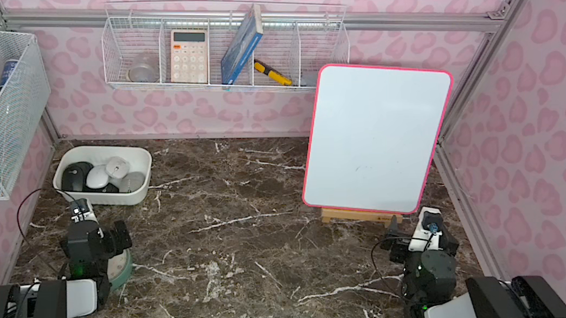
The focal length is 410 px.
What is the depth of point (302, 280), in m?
0.940
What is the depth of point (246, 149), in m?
1.200
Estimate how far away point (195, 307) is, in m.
0.901
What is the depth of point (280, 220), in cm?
104.4
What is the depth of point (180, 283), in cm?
93.8
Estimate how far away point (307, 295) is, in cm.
91.4
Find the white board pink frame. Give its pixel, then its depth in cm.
(372, 137), 92.9 cm
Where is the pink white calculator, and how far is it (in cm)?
(189, 60), 96.8 cm
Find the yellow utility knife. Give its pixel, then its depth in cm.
(275, 75), 99.5 cm
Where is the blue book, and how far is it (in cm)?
(237, 58), 92.1 cm
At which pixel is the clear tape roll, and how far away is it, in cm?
(139, 73), 99.2 cm
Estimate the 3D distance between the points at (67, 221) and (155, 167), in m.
0.275
